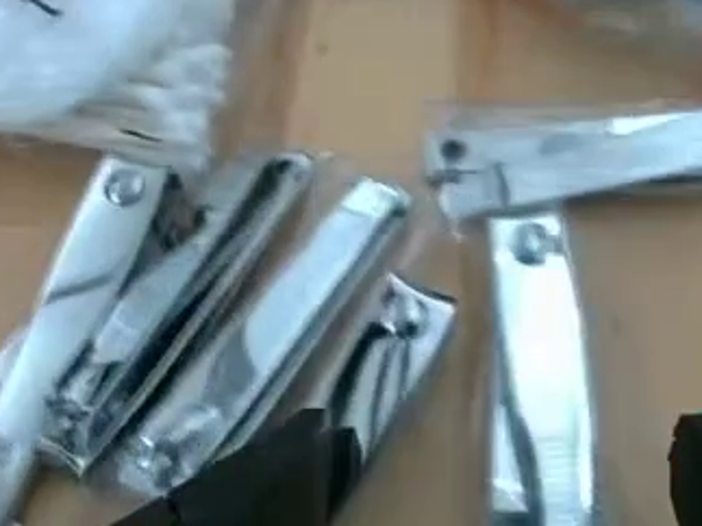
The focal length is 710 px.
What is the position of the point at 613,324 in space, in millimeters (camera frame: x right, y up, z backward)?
(52, -12, -134)

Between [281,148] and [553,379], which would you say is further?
[281,148]

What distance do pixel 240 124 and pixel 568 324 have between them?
0.292 ft

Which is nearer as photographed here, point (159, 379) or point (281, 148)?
point (159, 379)

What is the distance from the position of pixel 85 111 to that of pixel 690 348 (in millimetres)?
133

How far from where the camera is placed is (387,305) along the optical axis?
0.14m

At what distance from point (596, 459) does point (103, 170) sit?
0.12 metres

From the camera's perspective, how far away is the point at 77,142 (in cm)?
15.9

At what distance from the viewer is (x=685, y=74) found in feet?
0.53

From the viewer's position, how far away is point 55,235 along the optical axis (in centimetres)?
16.1

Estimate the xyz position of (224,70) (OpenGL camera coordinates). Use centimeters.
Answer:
(-2.8, 4.3, -16.6)

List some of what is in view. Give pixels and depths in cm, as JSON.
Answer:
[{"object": "silvery nail clippers", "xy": [537, 420], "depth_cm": 12.1}]

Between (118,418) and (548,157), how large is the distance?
0.10 metres

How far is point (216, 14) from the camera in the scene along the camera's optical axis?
0.553 ft

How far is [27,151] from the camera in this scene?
0.566 ft

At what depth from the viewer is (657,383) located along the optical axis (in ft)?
0.42

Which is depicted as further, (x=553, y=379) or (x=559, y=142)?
(x=559, y=142)

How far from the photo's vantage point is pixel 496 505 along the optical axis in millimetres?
118
